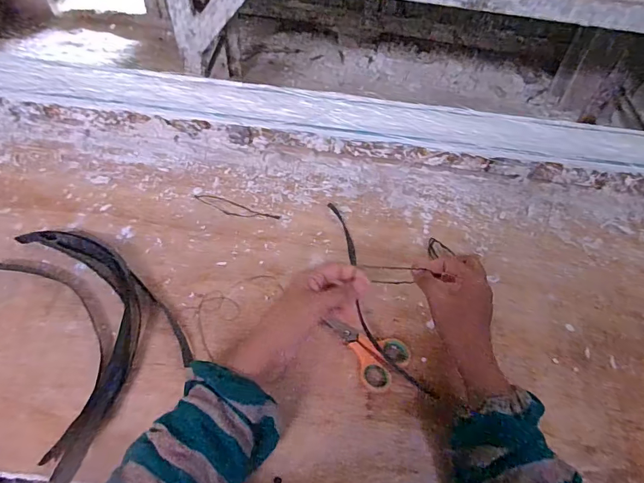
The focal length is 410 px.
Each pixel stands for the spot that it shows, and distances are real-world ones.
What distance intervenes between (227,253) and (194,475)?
26.5cm

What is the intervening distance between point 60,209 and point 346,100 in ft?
1.465

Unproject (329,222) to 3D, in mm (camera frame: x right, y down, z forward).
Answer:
(10, -27, 580)

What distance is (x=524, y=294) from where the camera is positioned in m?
0.523

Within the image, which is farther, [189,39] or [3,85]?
[189,39]

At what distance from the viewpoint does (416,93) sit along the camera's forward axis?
7.645 feet

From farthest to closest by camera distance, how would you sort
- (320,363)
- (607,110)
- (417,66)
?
(417,66) > (607,110) > (320,363)

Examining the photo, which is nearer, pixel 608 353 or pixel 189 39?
pixel 608 353

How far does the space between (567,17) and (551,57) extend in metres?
1.017

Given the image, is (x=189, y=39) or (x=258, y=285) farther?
(x=189, y=39)

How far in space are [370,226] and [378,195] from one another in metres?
0.066

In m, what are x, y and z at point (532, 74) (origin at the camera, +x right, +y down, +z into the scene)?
(1.126, -0.895, 2.194)

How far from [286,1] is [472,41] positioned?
99.2 centimetres

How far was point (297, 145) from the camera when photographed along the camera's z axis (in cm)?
66.7

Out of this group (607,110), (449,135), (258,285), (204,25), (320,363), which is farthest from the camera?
(607,110)

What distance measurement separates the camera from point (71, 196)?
57.8 centimetres

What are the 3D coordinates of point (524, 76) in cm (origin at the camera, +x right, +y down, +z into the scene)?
(109.2, -89.1, 221.5)

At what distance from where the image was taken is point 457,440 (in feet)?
1.298

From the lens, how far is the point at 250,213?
58.0cm

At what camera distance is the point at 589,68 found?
2.024 meters

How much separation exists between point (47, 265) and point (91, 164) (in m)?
0.187

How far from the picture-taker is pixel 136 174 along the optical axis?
0.612 metres

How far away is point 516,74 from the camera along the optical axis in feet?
7.299
